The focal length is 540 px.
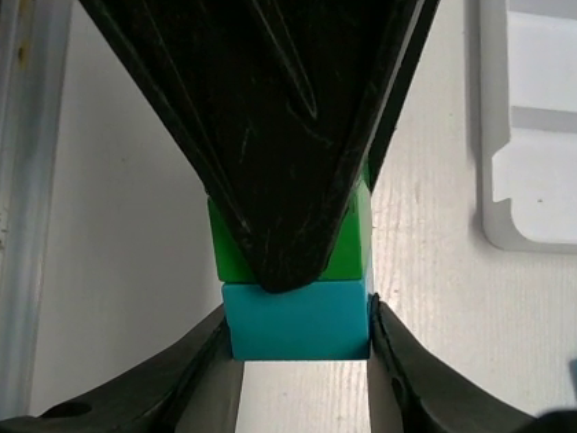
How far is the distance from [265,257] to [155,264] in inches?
8.31

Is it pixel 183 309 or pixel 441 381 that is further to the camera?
pixel 183 309

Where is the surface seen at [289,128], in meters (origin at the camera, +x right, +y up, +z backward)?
(0.000, 0.015, -0.095)

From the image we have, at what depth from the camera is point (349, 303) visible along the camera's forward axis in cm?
11.6

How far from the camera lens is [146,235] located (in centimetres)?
30.7

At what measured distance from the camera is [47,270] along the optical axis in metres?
0.300

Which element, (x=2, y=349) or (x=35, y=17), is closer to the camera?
(x=2, y=349)

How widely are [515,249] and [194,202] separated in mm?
193

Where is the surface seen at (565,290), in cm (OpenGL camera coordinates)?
(17.3, -4.6, -32.2)

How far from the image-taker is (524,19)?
0.353 meters

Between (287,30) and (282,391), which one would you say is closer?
(287,30)

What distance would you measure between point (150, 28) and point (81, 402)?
60mm

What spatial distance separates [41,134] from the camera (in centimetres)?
31.5

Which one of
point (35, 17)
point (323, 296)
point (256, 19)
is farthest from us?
point (35, 17)

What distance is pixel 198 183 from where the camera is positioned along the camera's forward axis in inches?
12.44

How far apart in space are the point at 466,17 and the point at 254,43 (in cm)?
30.8

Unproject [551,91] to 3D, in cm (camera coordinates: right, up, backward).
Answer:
(17.2, 8.2, -34.5)

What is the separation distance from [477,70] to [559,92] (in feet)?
0.187

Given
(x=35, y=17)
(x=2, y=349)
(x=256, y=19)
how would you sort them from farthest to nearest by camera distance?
1. (x=35, y=17)
2. (x=2, y=349)
3. (x=256, y=19)

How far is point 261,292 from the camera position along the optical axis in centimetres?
11.8

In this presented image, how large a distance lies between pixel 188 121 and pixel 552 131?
311mm

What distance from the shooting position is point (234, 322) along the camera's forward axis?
0.404 feet

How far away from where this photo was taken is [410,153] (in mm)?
331
